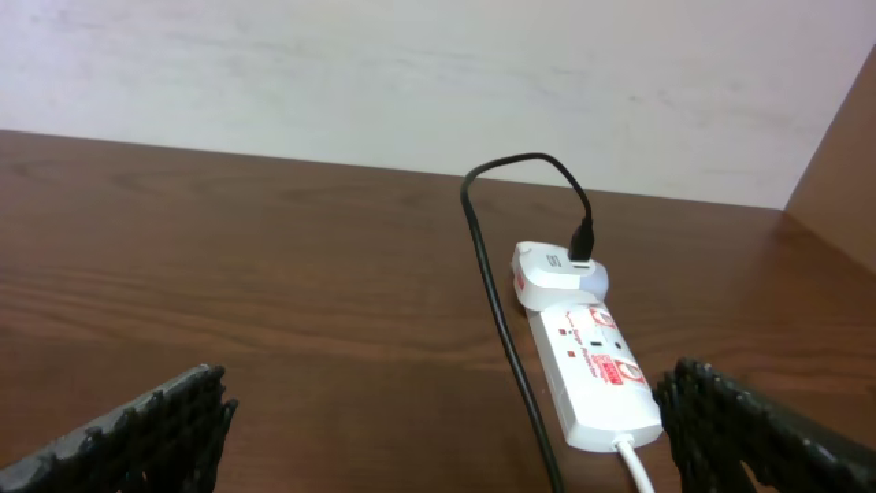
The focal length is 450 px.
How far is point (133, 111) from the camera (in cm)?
55.6
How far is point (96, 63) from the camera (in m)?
0.53
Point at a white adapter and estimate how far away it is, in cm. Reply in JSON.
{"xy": [600, 390], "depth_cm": 27.5}
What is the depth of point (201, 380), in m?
0.09
